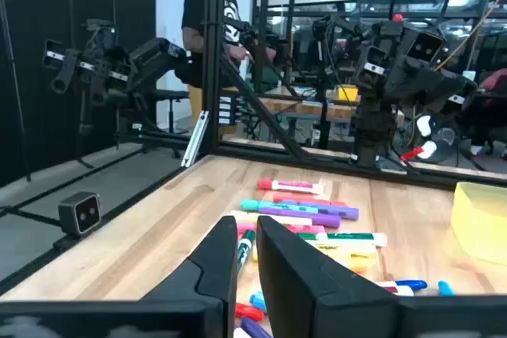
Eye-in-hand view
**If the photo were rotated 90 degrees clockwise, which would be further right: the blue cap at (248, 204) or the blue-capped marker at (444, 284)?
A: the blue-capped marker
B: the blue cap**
B

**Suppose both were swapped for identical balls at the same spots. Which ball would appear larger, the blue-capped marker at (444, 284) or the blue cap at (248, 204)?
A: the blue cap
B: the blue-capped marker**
B

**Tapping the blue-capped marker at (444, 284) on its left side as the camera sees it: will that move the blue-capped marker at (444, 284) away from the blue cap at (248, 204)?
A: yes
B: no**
A

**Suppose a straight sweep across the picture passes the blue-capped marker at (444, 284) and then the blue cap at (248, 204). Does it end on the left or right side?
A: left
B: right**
A

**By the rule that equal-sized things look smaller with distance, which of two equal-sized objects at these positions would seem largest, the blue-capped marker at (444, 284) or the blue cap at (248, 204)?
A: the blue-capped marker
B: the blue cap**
A

